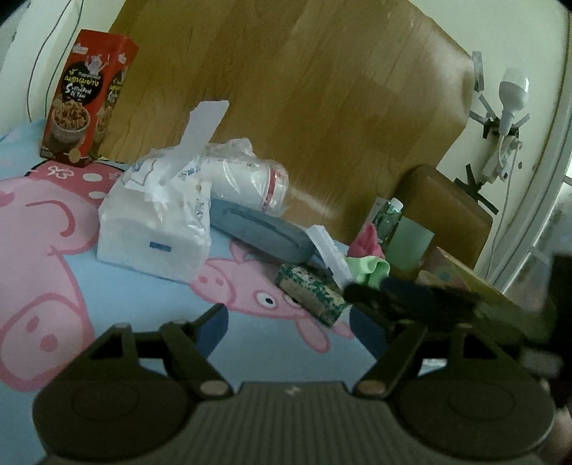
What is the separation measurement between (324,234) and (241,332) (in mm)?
118

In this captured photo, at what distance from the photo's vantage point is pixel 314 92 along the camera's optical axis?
15.95 inches

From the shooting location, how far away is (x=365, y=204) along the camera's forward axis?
1.714 ft

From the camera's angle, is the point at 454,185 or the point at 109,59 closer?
the point at 109,59

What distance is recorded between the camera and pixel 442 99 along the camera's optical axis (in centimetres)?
41.9

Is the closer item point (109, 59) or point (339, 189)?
point (109, 59)

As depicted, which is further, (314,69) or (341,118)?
(341,118)

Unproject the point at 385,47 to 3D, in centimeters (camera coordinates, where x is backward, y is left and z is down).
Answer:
(-36.6, -16.7, -36.2)

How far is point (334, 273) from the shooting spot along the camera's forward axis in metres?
0.239

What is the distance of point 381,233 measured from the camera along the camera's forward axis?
47.1 cm

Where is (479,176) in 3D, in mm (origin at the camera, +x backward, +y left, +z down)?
(-525, -456, -168)

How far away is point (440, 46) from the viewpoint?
0.367 metres

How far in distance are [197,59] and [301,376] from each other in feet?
1.552

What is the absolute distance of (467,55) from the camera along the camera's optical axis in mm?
382

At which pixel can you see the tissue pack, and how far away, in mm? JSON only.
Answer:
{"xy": [154, 229], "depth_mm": 159}

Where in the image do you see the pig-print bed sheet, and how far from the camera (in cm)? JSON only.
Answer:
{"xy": [118, 297], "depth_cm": 13.9}

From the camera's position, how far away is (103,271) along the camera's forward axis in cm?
14.8

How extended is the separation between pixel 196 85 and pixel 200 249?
1.148 feet

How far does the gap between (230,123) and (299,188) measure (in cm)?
17.4
